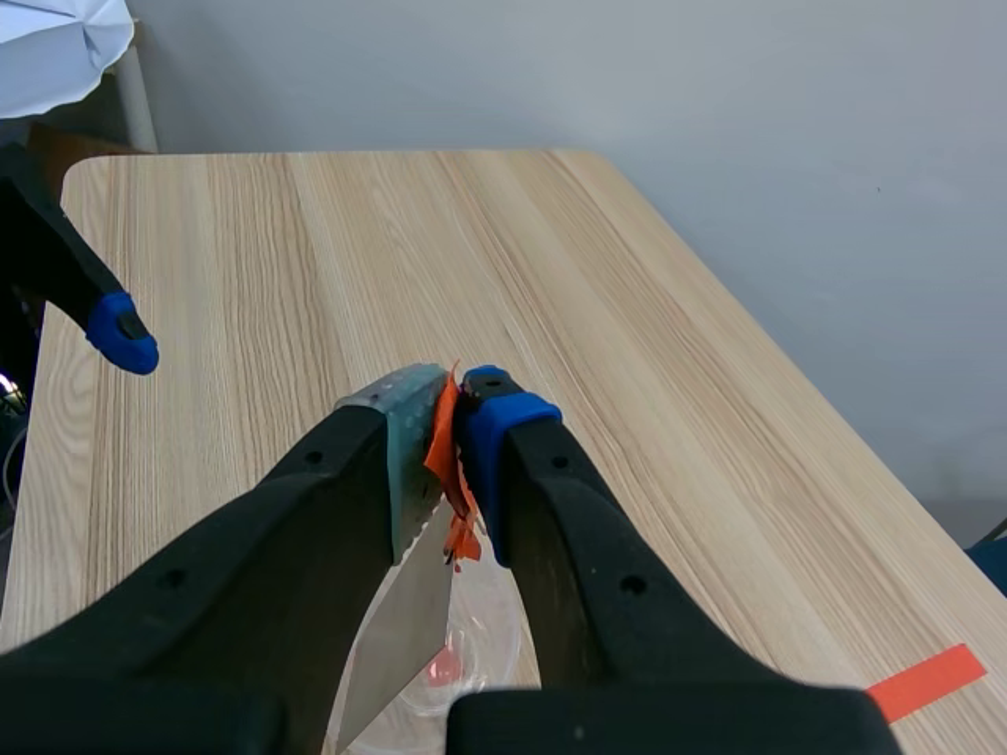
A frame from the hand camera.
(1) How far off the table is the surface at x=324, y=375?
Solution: 0.0 inches
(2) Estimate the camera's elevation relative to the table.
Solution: 13.7 inches
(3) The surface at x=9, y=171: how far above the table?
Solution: 9.1 inches
